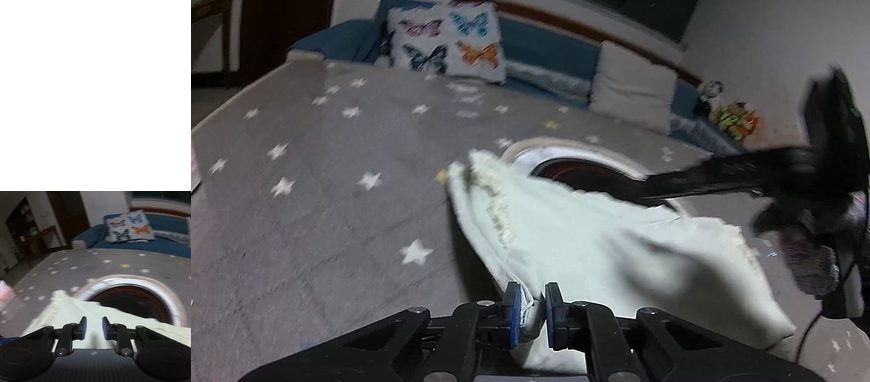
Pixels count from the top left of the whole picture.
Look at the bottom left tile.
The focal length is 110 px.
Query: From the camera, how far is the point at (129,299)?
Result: 10.6 inches.
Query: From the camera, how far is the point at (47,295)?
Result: 14.1 inches.
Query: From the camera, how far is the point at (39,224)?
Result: 99.9 inches.
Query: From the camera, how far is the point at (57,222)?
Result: 89.5 inches.
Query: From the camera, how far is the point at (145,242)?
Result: 49.0 inches.
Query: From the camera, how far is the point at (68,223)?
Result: 86.5 inches.
